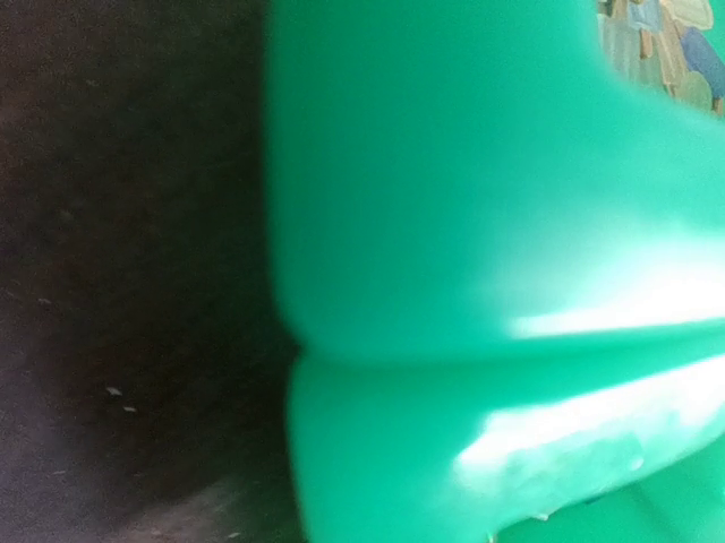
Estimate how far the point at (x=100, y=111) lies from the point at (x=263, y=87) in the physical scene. The real-world distance between the point at (x=263, y=87) and the point at (x=100, y=111) is approximately 0.032 metres.
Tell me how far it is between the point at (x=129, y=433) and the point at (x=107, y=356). The distance separating the point at (x=129, y=433) and the point at (x=107, y=356) is roughly 0.020 metres.
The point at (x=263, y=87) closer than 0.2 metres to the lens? yep
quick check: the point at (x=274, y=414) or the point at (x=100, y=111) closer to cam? In the comparison between the point at (x=274, y=414) and the point at (x=100, y=111), the closer to the camera is the point at (x=100, y=111).
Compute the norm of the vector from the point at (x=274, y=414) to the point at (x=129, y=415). The direct distance between the point at (x=274, y=414) and the point at (x=129, y=415) works out to 0.036 metres.
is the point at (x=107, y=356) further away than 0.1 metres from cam nope
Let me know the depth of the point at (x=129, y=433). Looking through the camera, the point at (x=129, y=433) is about 0.070 metres away.
